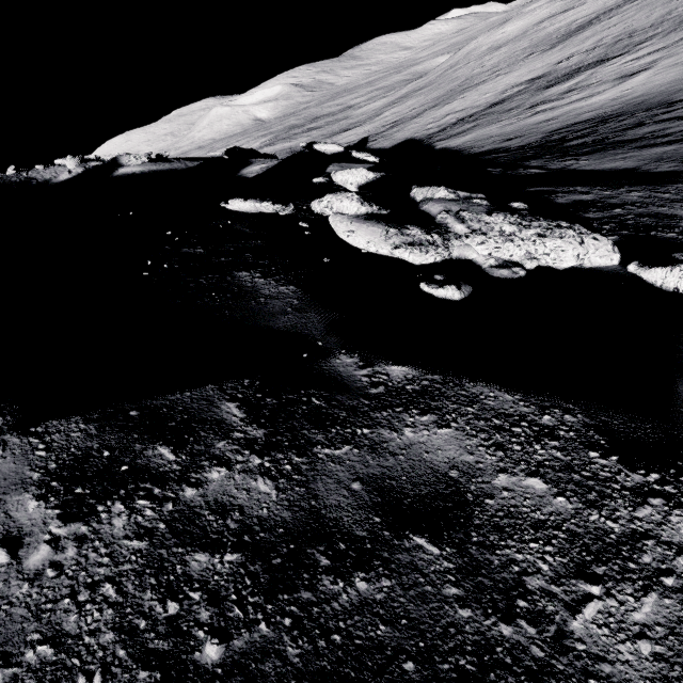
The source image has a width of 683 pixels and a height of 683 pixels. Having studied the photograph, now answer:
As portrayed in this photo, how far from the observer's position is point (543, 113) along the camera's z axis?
2089 centimetres

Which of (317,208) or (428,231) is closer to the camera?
(428,231)

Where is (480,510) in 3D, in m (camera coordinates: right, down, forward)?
(0.68, 0.83, 1.68)

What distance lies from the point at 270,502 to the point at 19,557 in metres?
1.03

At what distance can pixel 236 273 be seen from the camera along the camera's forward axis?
161 inches

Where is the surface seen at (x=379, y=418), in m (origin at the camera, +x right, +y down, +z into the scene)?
(0.24, 0.48, 2.12)

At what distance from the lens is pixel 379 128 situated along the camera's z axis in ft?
151

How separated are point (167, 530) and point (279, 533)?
502 mm

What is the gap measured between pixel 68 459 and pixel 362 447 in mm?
1558

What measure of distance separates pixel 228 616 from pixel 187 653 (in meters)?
0.16

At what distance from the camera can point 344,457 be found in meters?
1.89

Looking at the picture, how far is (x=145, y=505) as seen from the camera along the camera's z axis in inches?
63.9

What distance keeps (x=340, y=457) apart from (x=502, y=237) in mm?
4084

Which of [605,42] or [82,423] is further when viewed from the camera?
[605,42]

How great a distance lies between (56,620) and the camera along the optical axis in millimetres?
1269

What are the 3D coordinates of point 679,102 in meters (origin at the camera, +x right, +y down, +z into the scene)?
(13.14, -9.28, 13.29)

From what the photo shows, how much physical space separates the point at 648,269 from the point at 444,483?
13.7 feet

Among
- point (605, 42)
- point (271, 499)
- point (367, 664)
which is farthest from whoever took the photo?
point (605, 42)

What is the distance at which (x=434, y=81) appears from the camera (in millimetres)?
56094

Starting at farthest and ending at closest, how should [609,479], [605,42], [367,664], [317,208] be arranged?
[605,42], [317,208], [609,479], [367,664]

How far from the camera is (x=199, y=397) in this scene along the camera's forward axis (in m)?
2.18

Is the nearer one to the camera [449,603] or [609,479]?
[449,603]

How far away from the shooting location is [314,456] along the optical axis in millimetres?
1885
